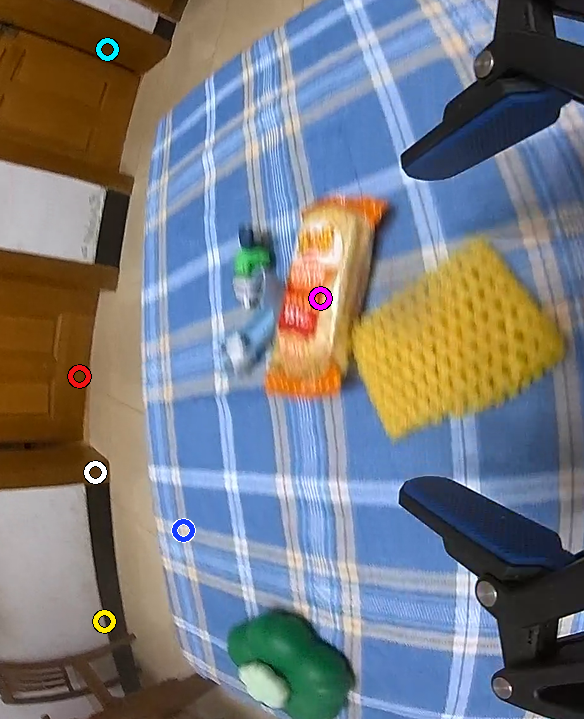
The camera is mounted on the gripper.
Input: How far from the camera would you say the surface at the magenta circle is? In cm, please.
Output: about 17.3 cm
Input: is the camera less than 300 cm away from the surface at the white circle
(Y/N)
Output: Y
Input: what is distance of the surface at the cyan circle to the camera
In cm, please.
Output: about 144.6 cm
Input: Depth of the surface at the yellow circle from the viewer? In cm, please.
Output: about 156.9 cm
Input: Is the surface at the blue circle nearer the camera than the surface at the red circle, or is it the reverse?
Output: the surface at the blue circle
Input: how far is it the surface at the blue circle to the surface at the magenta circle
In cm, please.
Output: about 22.5 cm
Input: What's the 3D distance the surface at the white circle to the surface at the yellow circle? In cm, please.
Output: about 90.9 cm
